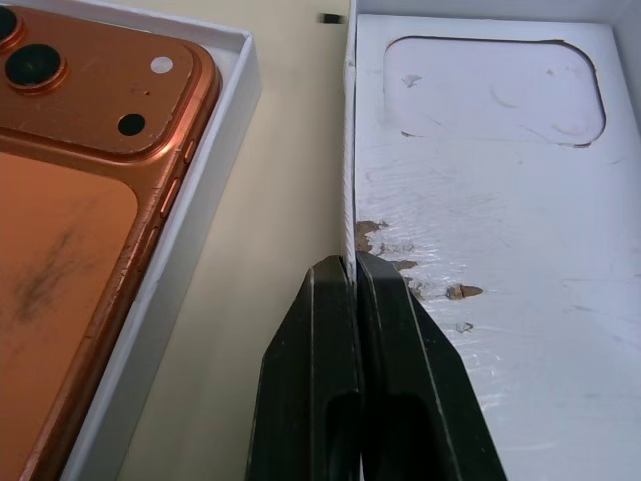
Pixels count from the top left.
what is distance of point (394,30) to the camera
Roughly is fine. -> 15 centimetres
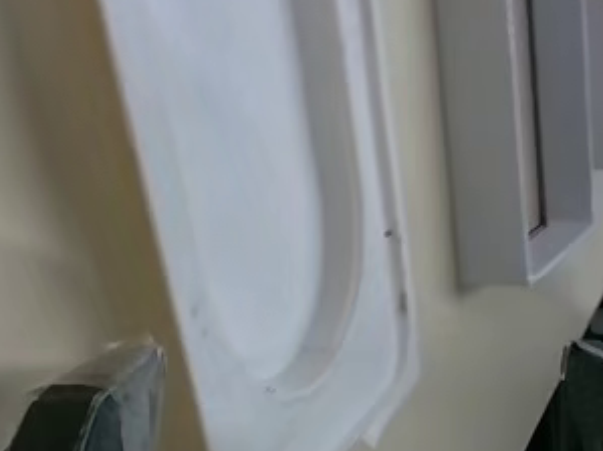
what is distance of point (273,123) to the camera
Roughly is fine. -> 15 centimetres
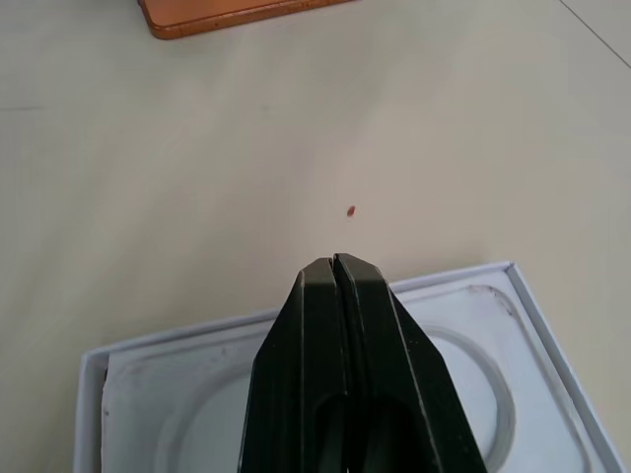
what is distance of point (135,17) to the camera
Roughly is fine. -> 26 centimetres
